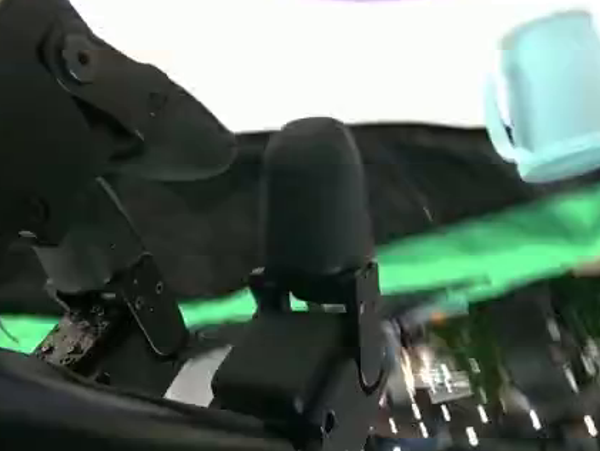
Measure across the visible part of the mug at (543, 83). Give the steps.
Real span ≈ 12.1 cm
Edge pixels: (523, 25), (576, 176)
Apparent span = √((576 − 523)² + (176 − 25)²) = 160 px
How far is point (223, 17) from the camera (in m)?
0.304
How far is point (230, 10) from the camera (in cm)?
29.8
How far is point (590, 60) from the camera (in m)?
0.379
